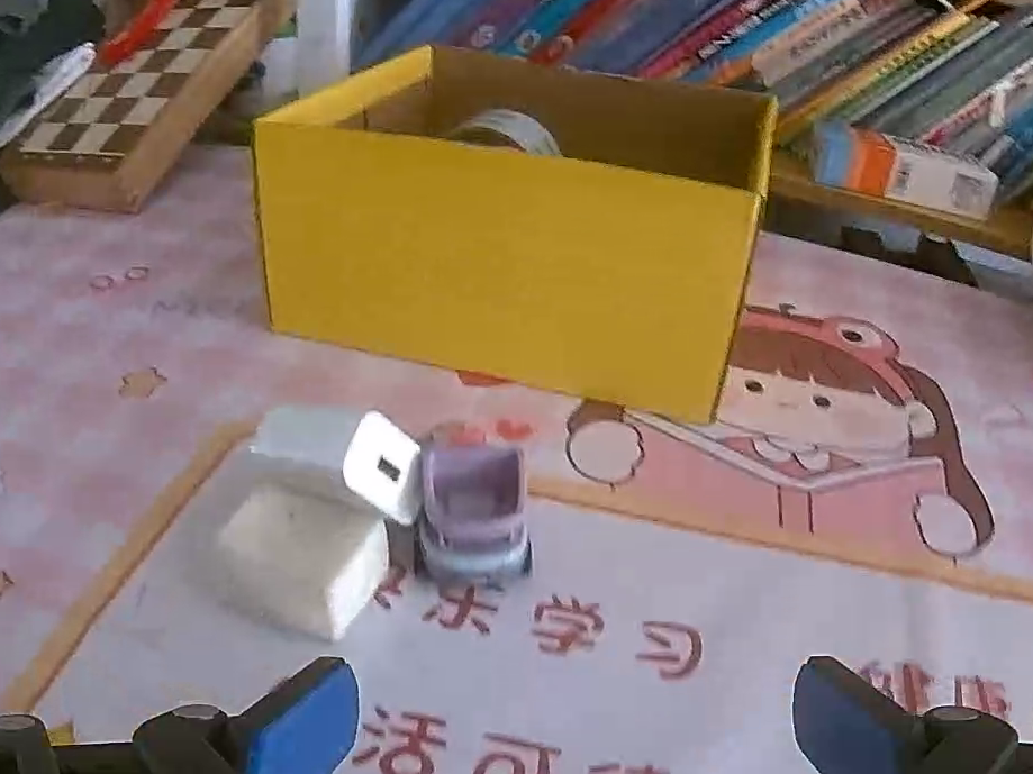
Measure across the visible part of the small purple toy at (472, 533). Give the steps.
True size: about 4.9 cm
Edges: (471, 584), (474, 443)
Apparent size = sqrt((474 - 471)^2 + (584 - 443)^2) = 141 px
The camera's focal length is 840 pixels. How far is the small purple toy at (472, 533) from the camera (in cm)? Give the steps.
Distance = focal length * true size / apparent size = 840 * 4.9 / 141 = 29.2 cm
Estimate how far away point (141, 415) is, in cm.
36.3
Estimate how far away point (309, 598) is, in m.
0.266
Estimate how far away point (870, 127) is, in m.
0.612
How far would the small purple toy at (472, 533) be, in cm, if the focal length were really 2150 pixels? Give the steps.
Distance = focal length * true size / apparent size = 2150 * 4.9 / 141 = 74.7 cm
